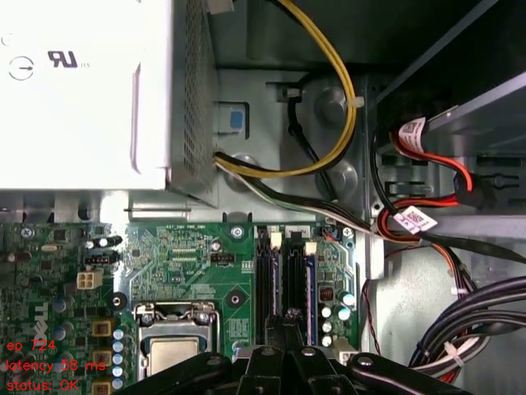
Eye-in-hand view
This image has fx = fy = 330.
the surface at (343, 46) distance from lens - 194 millimetres.
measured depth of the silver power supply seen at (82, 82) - 72 millimetres.
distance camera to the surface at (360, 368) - 96 millimetres.
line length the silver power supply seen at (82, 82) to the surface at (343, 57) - 179 millimetres.
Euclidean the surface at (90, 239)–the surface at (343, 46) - 196 millimetres.
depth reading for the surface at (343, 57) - 209 millimetres.
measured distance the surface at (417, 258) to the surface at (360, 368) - 165 millimetres.
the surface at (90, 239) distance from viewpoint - 203 millimetres.
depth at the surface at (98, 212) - 211 millimetres.
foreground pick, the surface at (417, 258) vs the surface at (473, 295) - The surface at (473, 295).
